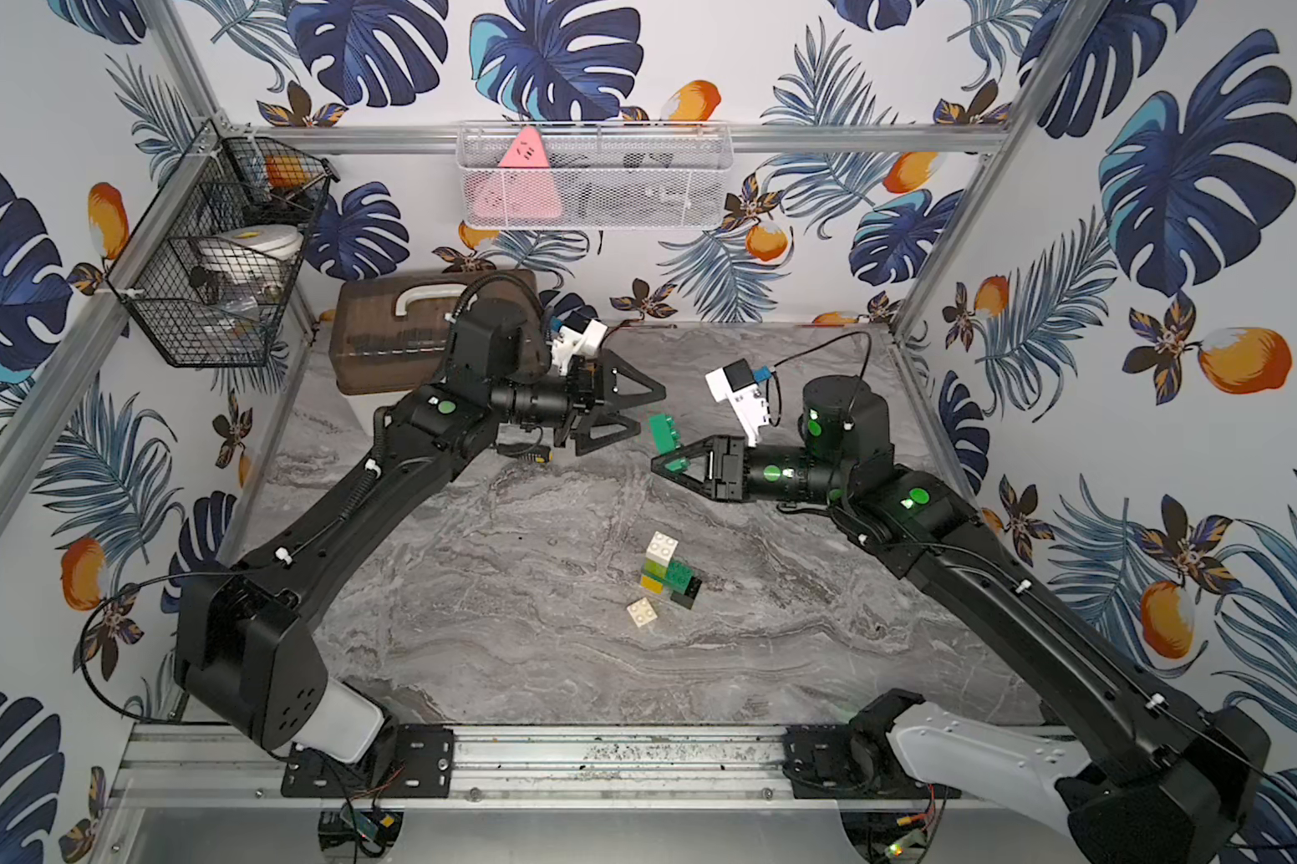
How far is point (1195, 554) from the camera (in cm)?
66.9
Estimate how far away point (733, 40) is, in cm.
85.6
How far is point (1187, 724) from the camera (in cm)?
40.2
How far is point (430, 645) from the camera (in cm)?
85.8
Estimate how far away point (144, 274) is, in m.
0.745
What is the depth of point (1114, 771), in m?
0.415
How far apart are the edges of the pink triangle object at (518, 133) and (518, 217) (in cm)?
11.9
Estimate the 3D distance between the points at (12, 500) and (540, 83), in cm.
78.9
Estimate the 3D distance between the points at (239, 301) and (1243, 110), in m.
1.168
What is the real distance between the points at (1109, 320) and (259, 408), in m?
1.283
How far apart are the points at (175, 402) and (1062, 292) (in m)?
1.191
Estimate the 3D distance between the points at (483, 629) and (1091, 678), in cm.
66.9
